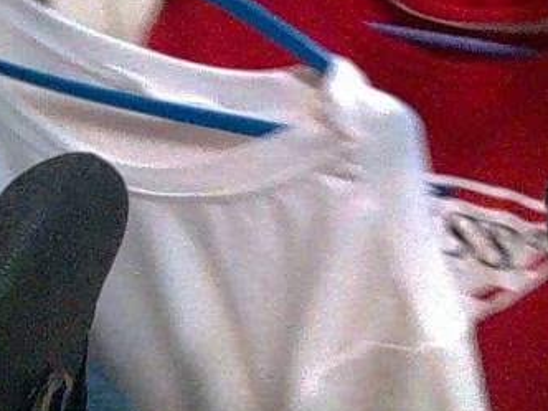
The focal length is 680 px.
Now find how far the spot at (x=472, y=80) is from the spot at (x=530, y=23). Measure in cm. approx 4.0 centimetres
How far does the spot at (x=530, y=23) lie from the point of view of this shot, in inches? 12.6 inches, roughly.
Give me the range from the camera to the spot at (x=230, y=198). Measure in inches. I'd estimate 11.5 inches.
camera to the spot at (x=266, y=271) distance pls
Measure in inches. 11.9 inches.
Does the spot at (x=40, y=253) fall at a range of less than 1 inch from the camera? no
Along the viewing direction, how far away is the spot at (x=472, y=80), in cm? Somewhere near 34.5 centimetres.
